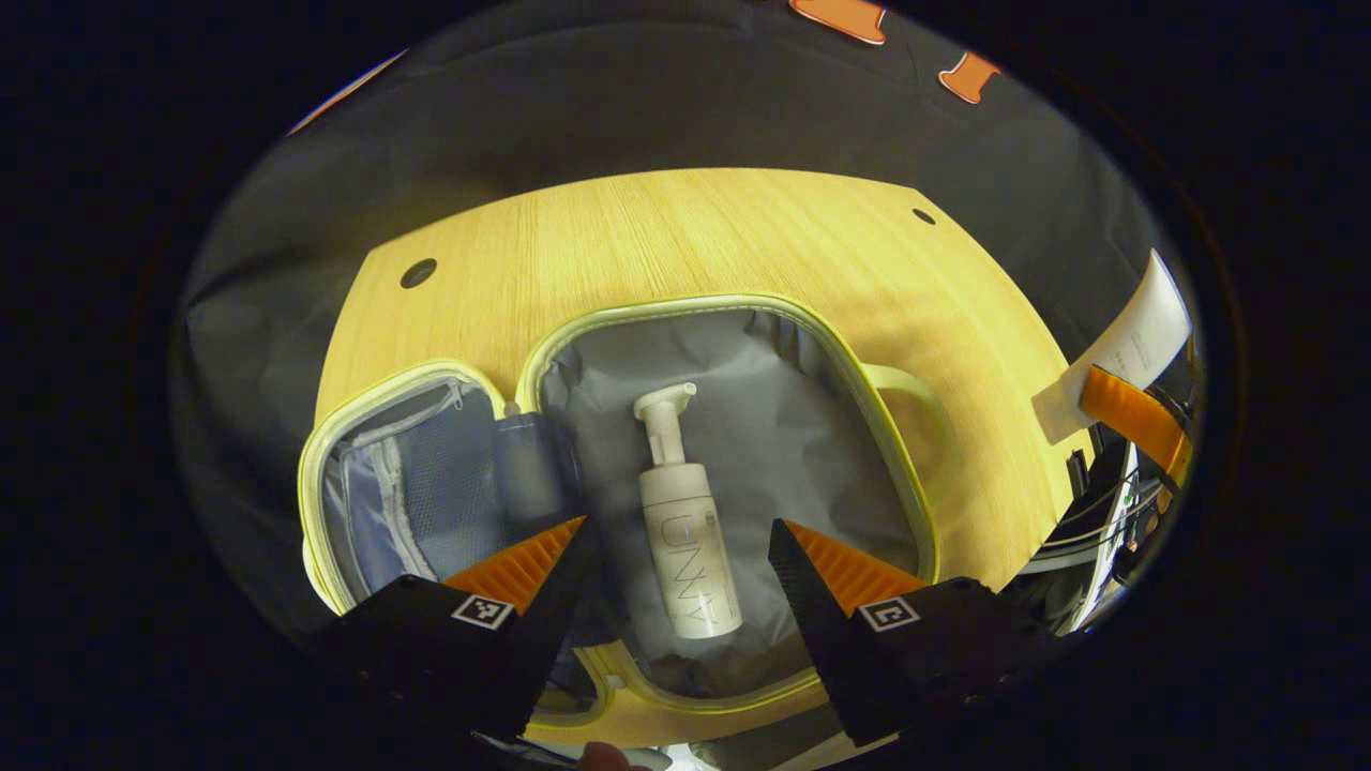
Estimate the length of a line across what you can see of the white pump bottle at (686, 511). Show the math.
Physical size ≈ 4.2 cm
Edge pixels: (646, 520), (715, 506)
Size in pixels = √((715 - 646)² + (520 - 506)²) = 70 px
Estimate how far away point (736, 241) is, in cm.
37.7
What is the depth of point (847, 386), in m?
0.223
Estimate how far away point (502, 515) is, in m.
0.181
